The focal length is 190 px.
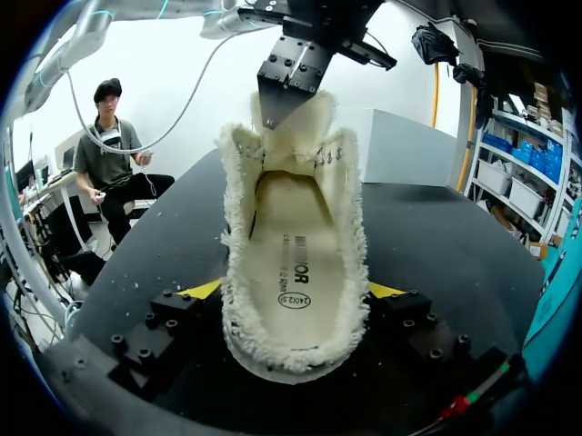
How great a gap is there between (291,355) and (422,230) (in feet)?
0.73

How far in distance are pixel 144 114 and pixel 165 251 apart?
173.6 centimetres

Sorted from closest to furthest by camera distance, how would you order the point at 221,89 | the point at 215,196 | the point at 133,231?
1. the point at 133,231
2. the point at 215,196
3. the point at 221,89

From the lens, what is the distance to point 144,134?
3.855 ft

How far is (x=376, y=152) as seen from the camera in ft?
1.03

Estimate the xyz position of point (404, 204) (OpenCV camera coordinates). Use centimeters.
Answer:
(17.8, -1.9, 27.0)

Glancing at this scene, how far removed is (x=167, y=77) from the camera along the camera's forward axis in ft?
3.20

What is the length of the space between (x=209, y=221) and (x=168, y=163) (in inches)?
63.48

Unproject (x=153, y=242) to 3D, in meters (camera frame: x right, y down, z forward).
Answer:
(-0.147, 0.027, 0.161)

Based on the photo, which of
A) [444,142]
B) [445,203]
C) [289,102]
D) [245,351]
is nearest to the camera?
[245,351]

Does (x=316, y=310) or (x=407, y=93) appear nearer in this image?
(x=316, y=310)

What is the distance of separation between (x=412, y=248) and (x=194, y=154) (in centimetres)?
165.1

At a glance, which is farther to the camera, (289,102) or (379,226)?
(379,226)

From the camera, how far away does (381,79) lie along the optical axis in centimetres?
124.3

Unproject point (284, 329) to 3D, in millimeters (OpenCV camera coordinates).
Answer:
(-4, 54, 81)

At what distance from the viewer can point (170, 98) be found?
1.08 m

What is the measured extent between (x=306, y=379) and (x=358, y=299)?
0.04m

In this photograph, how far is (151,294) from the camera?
0.11 meters

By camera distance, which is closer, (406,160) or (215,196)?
(215,196)

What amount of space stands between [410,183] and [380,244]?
27.3 cm

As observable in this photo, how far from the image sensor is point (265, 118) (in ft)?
0.39

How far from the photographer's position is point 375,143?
12.07 inches

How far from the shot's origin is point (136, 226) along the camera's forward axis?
0.18m
